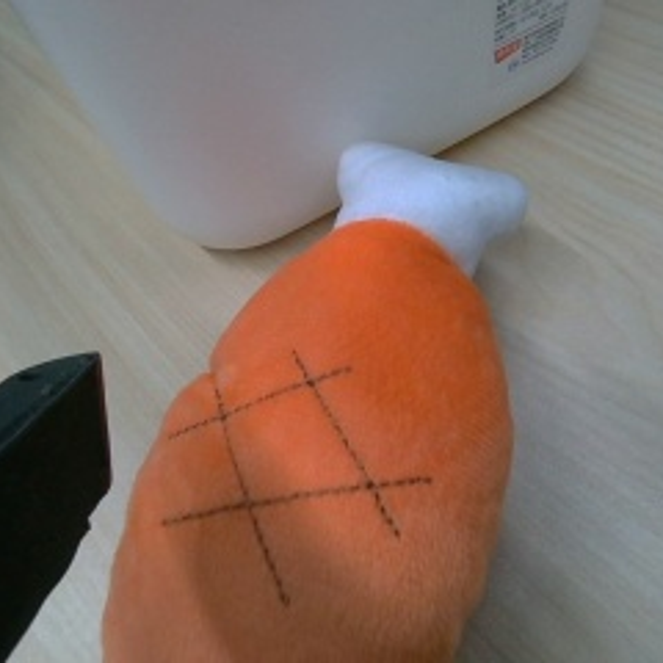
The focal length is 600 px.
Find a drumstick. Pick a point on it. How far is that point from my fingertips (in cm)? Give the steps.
Where the fingertips would meet: at (378, 366), depth ≈ 11.2 cm
Drumstick: at (341, 443), depth ≈ 10.5 cm
Forward = object depth - fingertip depth = 10.5 - 11.2 = -0.7 cm
Right of the fingertips ≈ -0.7 cm
Down from the fingertips ≈ 1.3 cm
Distance = √(forward² + right² + down²) = √((-0.7)² + (-0.7)² + 1.3²) = 1.6 cm
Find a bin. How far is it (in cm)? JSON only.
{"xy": [299, 111], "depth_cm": 15.9}
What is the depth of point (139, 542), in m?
0.110
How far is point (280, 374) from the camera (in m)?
0.116
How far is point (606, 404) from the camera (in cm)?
15.3
